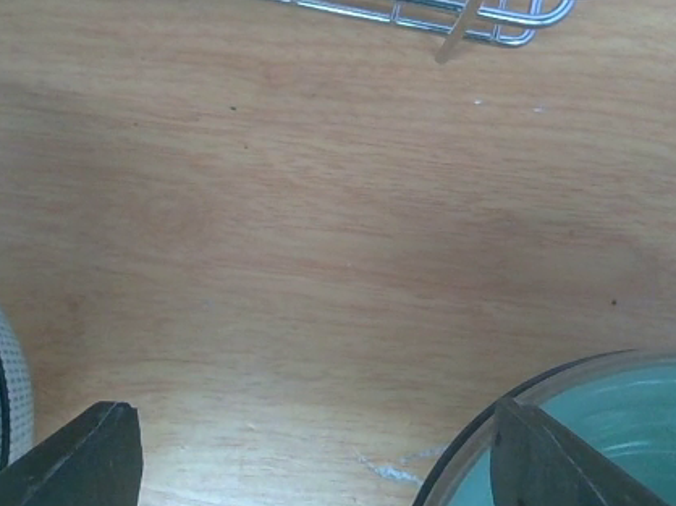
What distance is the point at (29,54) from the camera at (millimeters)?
215 millimeters.

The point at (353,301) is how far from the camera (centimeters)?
20.3 centimeters.

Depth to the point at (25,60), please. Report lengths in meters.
0.214 meters.

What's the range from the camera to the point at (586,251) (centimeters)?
20.2 centimeters.

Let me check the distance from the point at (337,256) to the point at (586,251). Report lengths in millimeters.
78 millimeters.

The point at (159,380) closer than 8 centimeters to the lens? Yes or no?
No.

